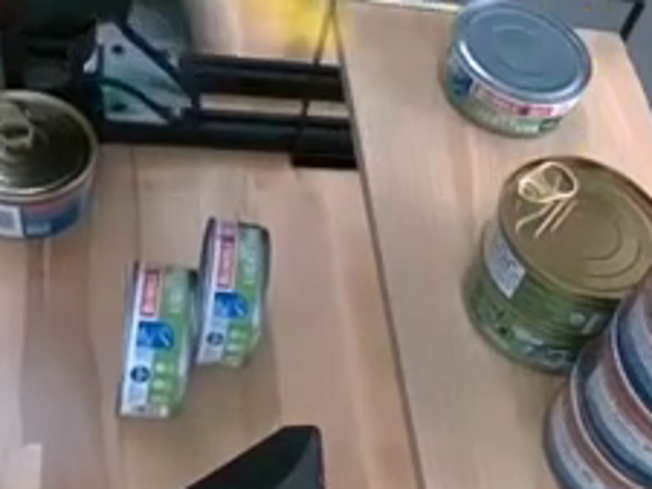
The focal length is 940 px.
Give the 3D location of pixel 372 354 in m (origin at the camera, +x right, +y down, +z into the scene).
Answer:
(0.032, 0.071, 0.606)

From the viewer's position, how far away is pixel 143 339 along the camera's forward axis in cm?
49.0

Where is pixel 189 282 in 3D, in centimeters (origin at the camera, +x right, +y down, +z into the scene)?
(-7.0, 2.1, 51.5)

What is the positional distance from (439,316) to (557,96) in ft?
0.522

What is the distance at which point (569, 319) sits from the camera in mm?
408

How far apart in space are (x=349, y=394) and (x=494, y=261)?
19.2cm

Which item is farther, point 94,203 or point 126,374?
point 94,203

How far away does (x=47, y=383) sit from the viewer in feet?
1.816

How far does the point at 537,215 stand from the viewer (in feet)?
1.382

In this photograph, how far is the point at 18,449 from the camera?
1.729 ft

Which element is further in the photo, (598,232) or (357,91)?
(357,91)

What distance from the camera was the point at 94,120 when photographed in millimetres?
649

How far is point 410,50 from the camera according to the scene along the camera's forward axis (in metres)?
0.566

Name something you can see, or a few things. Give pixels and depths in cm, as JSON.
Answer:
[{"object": "gold-topped tin", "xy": [557, 258], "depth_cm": 40.7}, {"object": "shelf", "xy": [430, 432], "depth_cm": 41.4}]

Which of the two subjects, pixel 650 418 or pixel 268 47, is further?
pixel 268 47

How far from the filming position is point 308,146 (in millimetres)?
689

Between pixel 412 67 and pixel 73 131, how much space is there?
216 millimetres

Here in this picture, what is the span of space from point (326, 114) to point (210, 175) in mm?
99
